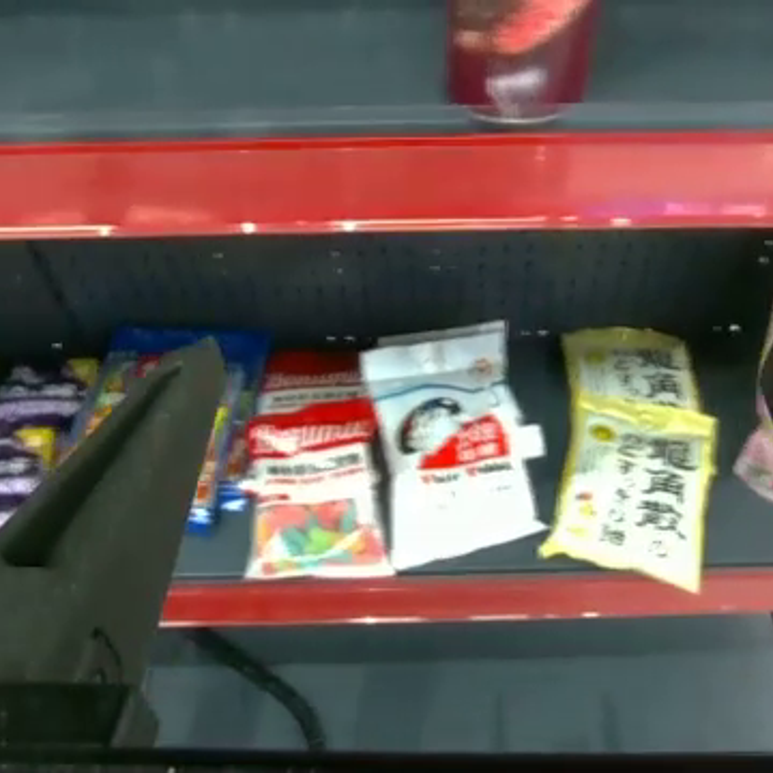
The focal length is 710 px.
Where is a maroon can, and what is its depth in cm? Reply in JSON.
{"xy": [516, 39], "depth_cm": 27.7}
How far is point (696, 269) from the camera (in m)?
0.740
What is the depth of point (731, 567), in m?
0.625
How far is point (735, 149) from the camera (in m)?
0.302
